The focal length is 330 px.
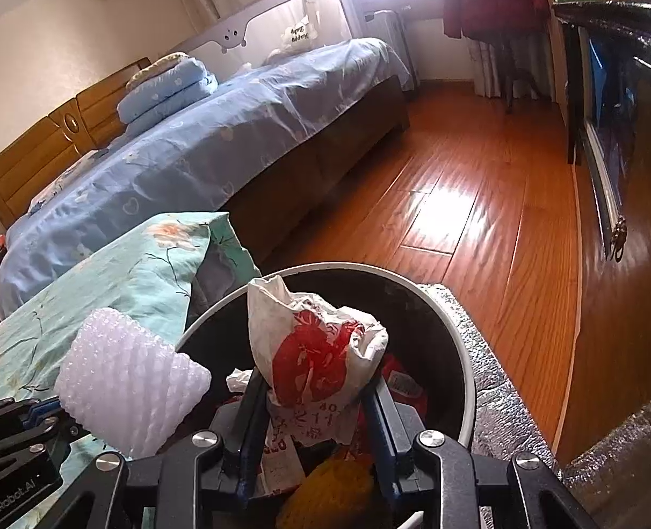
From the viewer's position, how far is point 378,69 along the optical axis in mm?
1259

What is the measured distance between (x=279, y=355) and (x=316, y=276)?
0.154m

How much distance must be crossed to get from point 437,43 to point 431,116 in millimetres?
752

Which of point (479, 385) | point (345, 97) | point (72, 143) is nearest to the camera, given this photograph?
point (479, 385)

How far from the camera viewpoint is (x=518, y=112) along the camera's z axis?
1484 mm

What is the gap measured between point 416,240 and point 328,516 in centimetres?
84.8

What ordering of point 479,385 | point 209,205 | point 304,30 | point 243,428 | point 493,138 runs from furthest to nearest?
point 304,30
point 493,138
point 209,205
point 479,385
point 243,428

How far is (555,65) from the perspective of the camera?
115.7 cm

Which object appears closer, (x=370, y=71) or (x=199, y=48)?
(x=370, y=71)

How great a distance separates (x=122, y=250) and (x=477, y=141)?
4.759 ft

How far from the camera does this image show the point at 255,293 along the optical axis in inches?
3.78

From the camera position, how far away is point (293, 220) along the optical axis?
3.448 ft

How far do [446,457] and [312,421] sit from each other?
4.3 centimetres

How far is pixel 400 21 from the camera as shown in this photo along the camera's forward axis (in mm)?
1693

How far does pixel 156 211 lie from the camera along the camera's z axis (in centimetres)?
65.1

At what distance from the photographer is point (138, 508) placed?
5.4cm

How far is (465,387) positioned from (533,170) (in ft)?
4.081

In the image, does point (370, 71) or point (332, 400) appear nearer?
point (332, 400)

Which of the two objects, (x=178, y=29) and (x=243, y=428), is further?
(x=178, y=29)

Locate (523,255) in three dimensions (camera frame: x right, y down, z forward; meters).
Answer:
(0.527, -0.033, 0.771)

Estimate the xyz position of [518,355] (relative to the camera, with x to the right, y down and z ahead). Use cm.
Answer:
(40.1, 17.8, 58.2)

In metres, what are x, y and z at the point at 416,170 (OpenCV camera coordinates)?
(0.362, -0.378, 1.250)

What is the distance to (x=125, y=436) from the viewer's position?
0.103m
